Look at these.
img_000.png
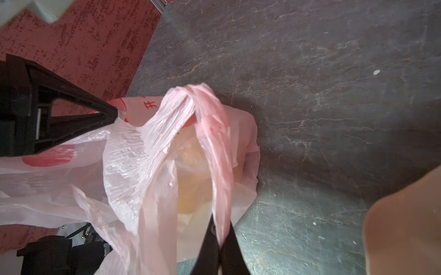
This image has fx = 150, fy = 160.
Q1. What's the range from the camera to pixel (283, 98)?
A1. 25.9 cm.

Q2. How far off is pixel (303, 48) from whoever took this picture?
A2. 26.5 cm.

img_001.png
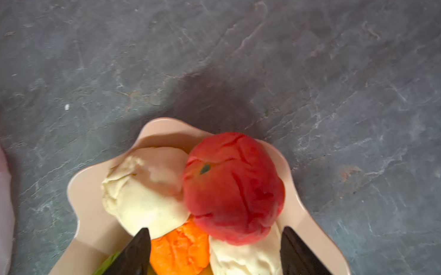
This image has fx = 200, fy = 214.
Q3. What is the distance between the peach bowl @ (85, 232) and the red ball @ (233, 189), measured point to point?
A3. 17.9 cm.

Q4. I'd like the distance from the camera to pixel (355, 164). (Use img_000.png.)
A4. 18.9 cm.

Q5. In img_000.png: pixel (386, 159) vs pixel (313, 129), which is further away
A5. Pixel (313, 129).

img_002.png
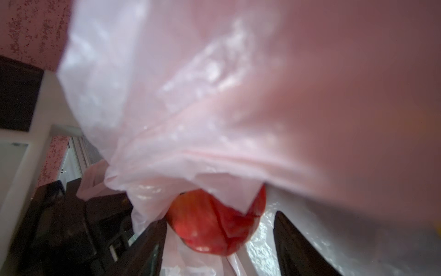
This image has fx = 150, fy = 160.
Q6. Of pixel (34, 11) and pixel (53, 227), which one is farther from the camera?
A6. Pixel (34, 11).

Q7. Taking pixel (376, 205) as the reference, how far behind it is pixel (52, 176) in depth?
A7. 35.6 cm.

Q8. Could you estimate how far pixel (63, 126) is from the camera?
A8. 8.0 cm.

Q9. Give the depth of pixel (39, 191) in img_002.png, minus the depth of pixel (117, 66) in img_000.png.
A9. -47.0 cm.

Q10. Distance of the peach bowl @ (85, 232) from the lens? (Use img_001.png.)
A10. 19.9 cm.

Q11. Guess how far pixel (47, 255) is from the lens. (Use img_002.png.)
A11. 7.4 cm.

